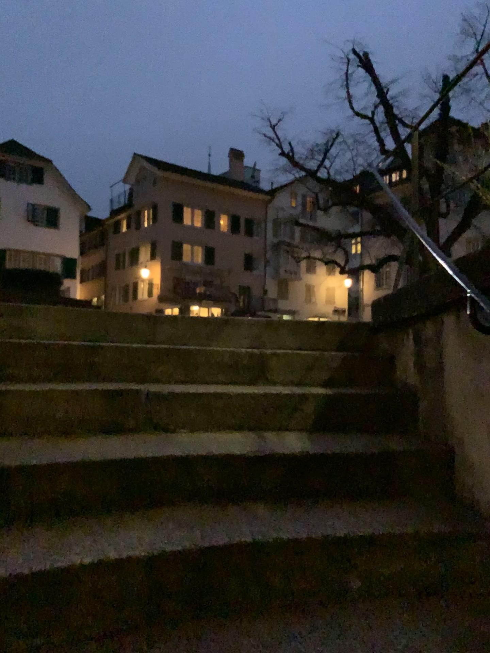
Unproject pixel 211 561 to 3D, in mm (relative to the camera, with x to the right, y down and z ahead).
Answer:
(-81, 610, 1380)

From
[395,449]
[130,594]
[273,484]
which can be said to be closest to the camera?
[130,594]

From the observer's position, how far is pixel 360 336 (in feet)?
9.38

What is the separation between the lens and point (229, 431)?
78.9 inches

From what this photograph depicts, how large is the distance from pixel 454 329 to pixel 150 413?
1122mm

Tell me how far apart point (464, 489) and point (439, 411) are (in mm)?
313

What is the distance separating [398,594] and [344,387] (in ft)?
3.42

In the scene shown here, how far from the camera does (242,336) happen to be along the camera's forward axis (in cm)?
276

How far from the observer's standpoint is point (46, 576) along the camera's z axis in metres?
1.20

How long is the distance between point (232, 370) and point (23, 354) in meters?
0.87

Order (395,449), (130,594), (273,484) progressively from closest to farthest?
(130,594)
(273,484)
(395,449)

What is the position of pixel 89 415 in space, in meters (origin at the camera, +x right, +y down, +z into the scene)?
(-0.53, 0.33, 1.87)

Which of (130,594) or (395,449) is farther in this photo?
(395,449)

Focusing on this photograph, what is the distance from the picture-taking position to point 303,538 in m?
1.50

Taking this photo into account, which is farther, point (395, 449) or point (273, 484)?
point (395, 449)

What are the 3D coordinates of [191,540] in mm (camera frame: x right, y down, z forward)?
(-135, 567, 1401)

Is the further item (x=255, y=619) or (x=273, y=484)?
(x=273, y=484)

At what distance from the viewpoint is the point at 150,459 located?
166 centimetres

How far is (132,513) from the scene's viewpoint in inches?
64.4

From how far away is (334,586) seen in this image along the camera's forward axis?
58.0 inches

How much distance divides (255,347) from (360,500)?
1025 mm

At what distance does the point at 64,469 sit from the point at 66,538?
209mm

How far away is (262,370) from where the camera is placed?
97.7 inches
